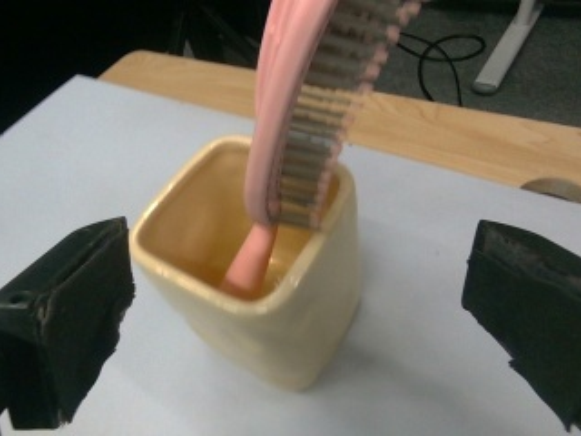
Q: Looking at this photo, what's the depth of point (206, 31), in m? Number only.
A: 1.396
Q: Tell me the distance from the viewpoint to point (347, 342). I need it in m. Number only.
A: 0.238
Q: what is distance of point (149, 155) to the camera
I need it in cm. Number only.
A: 37.6
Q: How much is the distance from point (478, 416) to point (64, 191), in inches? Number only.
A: 14.7
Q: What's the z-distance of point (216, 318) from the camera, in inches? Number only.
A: 6.1
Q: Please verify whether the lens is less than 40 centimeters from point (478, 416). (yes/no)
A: yes
